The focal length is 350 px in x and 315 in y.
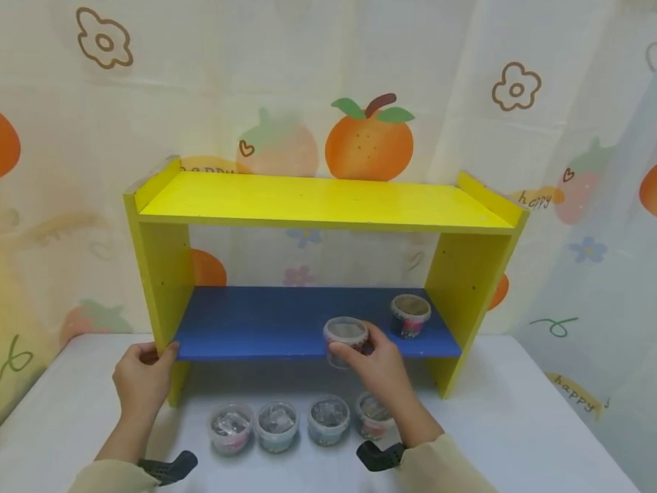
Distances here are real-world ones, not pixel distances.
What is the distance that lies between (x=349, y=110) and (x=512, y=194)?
0.341m

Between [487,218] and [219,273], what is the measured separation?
0.501m

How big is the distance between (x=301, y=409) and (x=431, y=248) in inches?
16.47

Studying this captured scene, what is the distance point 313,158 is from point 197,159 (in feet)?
0.640

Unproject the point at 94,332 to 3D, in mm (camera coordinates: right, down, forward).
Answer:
(-514, 208, 778)

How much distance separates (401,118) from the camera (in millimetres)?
578

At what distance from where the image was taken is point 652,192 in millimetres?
641

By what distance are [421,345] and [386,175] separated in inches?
13.54

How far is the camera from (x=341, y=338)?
53.7 cm

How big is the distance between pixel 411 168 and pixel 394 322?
1.021 ft

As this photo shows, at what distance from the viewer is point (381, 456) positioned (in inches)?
17.35

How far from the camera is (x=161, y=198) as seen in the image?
0.472m

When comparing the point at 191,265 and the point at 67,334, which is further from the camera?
the point at 67,334

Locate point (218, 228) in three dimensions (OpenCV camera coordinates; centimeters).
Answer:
(-20.6, -3.7, 66.5)

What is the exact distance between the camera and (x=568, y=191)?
0.697m

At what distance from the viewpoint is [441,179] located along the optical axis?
2.135ft

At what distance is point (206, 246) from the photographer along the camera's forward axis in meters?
0.676

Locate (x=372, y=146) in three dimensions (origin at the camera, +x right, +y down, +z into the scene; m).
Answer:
(0.076, -0.192, 0.610)

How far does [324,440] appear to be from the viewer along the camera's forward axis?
0.568 metres
